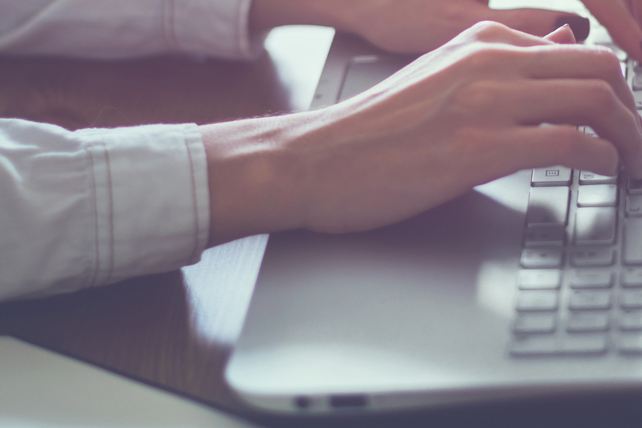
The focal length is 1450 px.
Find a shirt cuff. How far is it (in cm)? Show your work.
Location: (147, 198)
Edge pixels: (143, 274), (152, 125)
Size in pixels = √((152 − 143)² + (274 − 125)²) = 149 px
True size ≈ 6.3 cm
Distance from the camera = focal length × true size / size in pixels = 1450 × 6.3 / 149 = 61.3 cm
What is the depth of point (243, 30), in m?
0.76
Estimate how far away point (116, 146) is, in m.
0.62
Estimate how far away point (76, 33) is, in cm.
76.9
